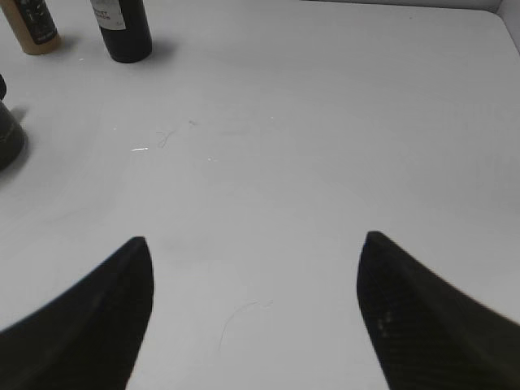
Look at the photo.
Only counting the approach direction, the black mug @ (11, 133) is forward of the fingertip plane by 30.0cm.
The side-to-side move that centers the gripper on the black mug @ (11, 133) is 24.5cm left.
